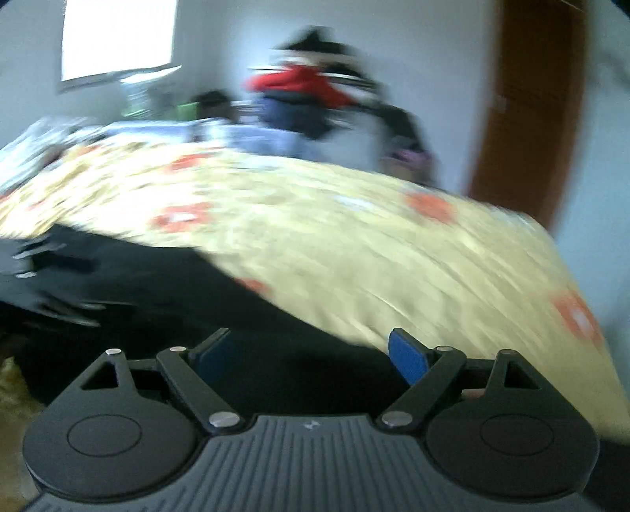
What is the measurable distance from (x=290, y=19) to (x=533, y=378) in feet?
9.442

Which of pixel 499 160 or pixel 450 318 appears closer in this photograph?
pixel 450 318

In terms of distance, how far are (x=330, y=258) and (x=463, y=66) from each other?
229.1cm

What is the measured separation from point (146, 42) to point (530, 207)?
3.554m

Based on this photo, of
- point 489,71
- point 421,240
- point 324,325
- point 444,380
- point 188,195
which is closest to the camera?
point 444,380

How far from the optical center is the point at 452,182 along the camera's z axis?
2.151 metres

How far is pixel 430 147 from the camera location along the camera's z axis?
2.091 m

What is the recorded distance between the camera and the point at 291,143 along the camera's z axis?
981mm

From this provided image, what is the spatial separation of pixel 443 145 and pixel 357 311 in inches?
88.81

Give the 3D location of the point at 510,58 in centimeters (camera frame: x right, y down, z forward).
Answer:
(146.2, -153.5, 139.6)

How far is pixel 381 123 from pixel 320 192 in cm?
162.5

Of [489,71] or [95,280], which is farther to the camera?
[489,71]

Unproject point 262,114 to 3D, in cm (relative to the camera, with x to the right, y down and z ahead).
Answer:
(-32.0, -96.2, 167.6)

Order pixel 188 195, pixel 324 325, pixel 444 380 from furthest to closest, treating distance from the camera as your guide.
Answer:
1. pixel 188 195
2. pixel 324 325
3. pixel 444 380

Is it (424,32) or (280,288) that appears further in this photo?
(424,32)

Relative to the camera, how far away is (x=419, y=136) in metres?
2.013

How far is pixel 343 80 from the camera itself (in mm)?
1731

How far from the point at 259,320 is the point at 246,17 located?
3.033 m

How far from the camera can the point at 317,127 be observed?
174.6cm

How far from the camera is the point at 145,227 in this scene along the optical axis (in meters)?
0.377

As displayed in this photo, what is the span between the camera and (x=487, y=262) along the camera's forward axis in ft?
1.151

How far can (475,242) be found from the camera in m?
0.397

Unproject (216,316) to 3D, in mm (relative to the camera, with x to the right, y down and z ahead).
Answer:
(-84, 44, 245)
